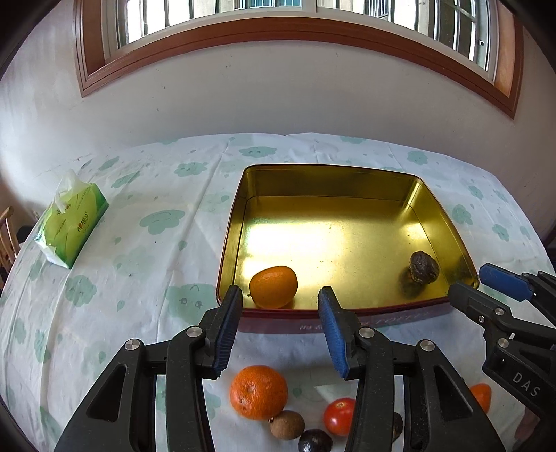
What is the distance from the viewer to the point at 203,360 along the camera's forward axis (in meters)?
0.063

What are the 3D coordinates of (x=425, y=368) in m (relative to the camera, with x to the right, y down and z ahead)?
(0.049, 0.045, 0.049)

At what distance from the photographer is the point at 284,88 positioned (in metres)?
0.445

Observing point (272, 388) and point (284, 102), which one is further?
point (284, 102)

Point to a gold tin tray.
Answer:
(330, 236)

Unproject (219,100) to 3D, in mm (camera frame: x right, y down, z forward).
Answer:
(-161, -359, 471)

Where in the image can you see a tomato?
[338, 415]

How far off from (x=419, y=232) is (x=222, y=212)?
0.260m

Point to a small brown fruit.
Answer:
[287,425]

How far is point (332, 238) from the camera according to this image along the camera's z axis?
0.233 m

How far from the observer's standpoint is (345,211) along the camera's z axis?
0.855ft

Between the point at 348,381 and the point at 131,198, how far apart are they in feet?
1.262

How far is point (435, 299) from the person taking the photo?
0.128m

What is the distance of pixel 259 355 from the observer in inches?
6.01

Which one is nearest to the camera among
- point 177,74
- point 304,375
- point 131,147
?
point 304,375

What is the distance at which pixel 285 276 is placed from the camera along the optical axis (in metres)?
0.166

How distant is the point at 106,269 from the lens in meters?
0.200

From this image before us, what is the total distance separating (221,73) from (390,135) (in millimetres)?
492

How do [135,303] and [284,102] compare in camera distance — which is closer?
[135,303]

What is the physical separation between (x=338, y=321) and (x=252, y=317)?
71 millimetres

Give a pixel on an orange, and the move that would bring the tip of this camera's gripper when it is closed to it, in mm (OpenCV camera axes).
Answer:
(273,287), offset (-4, 5, 32)

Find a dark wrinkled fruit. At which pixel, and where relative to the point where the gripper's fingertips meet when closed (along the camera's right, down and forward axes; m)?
(422,269), offset (0.140, -0.001, 0.044)

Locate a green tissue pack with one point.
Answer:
(71, 222)
